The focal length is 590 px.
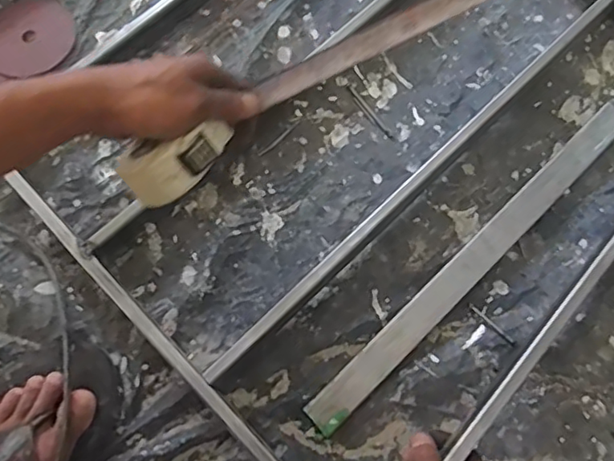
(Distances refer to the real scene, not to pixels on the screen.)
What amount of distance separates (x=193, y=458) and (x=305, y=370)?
0.418 feet

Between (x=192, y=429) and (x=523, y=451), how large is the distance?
31.1 centimetres

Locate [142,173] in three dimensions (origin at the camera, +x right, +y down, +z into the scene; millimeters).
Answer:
(-119, -42, 435)

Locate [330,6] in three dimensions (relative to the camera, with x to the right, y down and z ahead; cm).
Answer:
(2.8, -26.7, 67.8)

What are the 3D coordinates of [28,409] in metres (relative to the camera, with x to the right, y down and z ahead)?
(-0.247, 0.157, 0.557)

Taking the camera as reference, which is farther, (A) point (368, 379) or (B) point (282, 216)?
(B) point (282, 216)

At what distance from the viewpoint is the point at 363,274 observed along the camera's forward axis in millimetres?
602

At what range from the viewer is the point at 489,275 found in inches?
23.59

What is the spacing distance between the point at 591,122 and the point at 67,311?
57.8 cm

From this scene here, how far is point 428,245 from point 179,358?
26.5 centimetres

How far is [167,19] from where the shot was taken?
661mm

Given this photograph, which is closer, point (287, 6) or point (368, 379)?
point (368, 379)

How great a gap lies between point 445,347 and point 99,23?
53.2cm

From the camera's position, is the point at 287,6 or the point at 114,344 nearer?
the point at 114,344

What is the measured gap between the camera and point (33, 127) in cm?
39.7

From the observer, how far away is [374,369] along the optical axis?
1.853ft

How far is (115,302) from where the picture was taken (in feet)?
1.930

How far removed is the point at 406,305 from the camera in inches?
22.80

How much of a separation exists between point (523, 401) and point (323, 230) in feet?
0.836

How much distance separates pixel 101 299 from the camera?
607 mm

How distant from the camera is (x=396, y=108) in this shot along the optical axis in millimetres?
648
